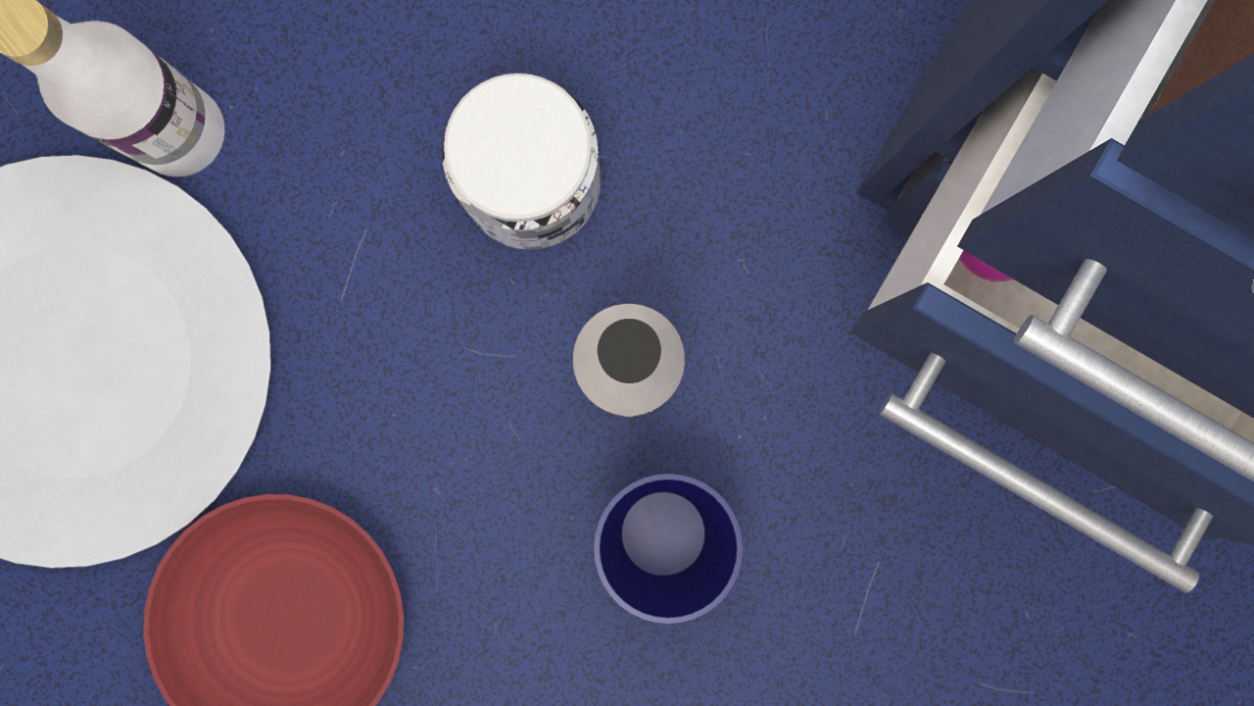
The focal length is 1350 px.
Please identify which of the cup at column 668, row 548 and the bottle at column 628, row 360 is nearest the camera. bottle
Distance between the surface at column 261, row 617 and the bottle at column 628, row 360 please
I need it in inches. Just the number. 14.1
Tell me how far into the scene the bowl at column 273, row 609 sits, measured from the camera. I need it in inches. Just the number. 33.4
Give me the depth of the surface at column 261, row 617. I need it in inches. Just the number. 33.4
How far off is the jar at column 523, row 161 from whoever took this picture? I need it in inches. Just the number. 29.6
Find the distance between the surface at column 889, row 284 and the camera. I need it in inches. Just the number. 25.9
